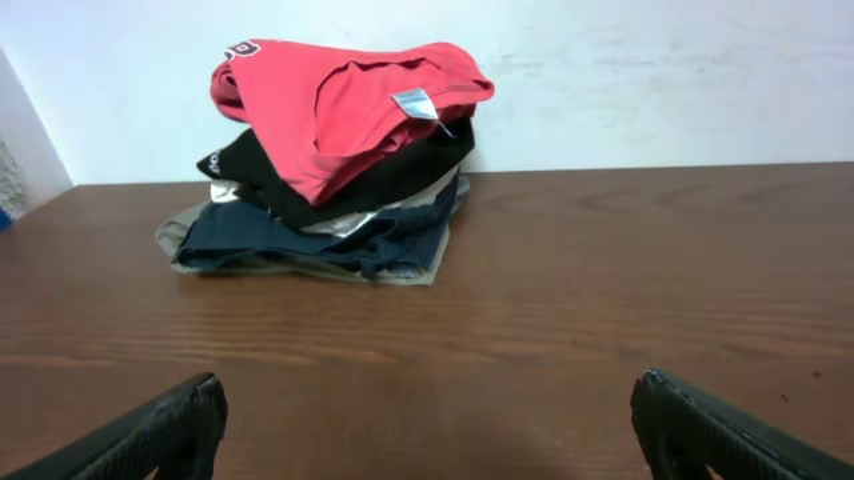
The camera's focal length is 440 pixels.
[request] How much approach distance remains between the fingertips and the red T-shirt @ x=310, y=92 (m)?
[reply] 0.307 metres
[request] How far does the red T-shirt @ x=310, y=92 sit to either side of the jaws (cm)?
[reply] left 10.0 centimetres
